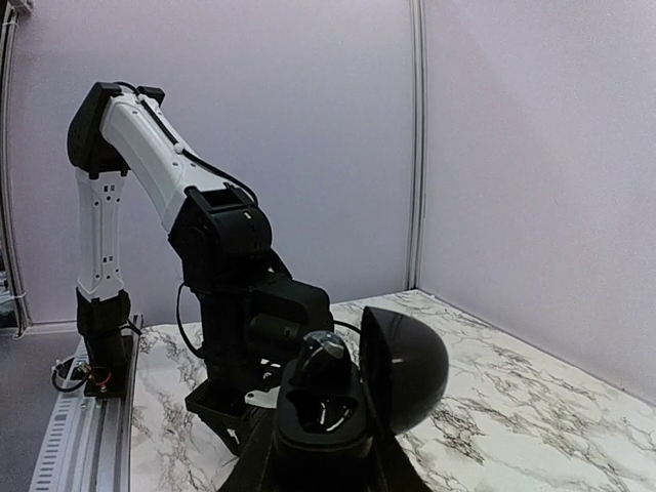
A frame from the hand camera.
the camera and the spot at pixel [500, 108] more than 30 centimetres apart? yes
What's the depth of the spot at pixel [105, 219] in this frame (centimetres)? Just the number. 41.9
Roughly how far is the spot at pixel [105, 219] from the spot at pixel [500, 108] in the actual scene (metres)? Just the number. 0.787
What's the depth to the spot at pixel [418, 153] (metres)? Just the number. 0.948
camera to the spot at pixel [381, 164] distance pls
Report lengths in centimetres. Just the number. 91.6
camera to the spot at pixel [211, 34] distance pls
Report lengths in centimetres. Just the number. 67.1
